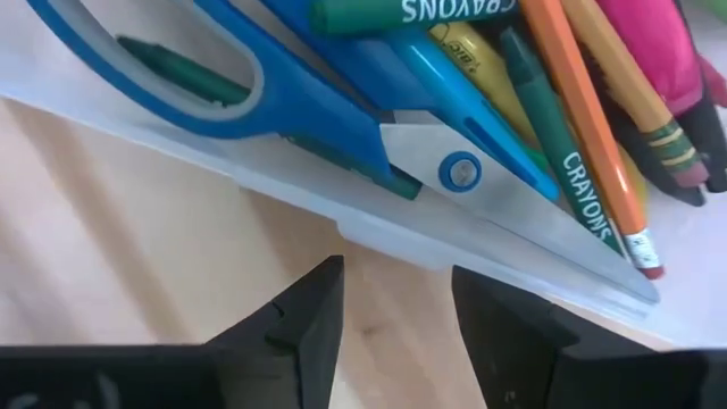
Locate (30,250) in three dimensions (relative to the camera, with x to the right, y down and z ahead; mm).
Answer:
(-95, 12, 104)

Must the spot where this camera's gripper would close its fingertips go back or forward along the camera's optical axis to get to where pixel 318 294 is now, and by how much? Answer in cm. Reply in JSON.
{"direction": "back", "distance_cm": 3.2}

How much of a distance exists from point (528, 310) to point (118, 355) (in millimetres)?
66

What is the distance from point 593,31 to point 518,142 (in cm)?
3.1

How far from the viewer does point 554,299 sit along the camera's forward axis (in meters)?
0.127

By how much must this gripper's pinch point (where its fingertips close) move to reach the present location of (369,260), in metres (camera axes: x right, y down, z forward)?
(-0.009, -0.002, 0.008)

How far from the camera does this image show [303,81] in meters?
0.085

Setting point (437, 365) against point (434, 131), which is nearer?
point (434, 131)

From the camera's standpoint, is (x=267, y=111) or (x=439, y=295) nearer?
(x=267, y=111)

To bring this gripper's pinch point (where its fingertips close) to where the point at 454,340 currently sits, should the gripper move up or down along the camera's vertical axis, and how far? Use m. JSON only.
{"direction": "down", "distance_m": 0.026}

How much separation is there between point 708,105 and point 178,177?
15.0 centimetres

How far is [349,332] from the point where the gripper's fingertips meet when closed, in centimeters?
2.8

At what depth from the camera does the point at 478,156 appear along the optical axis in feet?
0.317

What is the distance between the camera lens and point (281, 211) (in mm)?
112

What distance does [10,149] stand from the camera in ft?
0.330

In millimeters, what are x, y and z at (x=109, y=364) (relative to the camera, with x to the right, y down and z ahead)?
(-24, 15, 35)

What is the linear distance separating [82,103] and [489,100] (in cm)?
11.1

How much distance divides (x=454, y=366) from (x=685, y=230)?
9.6 cm

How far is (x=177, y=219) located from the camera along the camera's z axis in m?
0.108

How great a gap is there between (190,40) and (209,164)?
0.115ft

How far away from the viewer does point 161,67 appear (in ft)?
0.296

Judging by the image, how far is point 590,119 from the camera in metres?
0.094

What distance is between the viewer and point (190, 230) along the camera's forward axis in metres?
0.109

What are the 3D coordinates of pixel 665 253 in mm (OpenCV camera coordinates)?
(108, 17, 130)

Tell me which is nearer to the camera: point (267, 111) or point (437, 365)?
point (267, 111)
